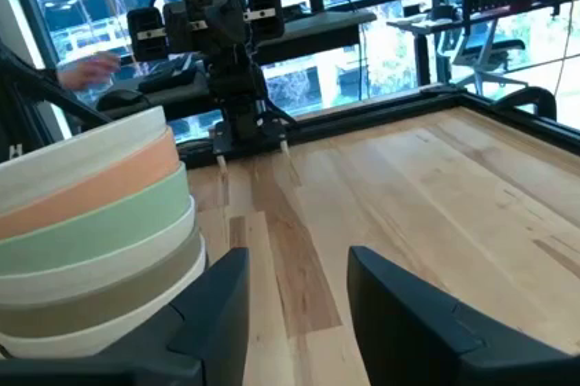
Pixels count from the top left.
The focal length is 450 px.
Q: The gripper tips — how far from the white bowl at (15,182)?
A: 6.9 inches
Q: The gripper tips — how far from the mint green bowl at (125,221)?
A: 6.4 inches
Q: The gripper tips — how far from the peach-orange bowl at (147,166)?
A: 6.7 inches
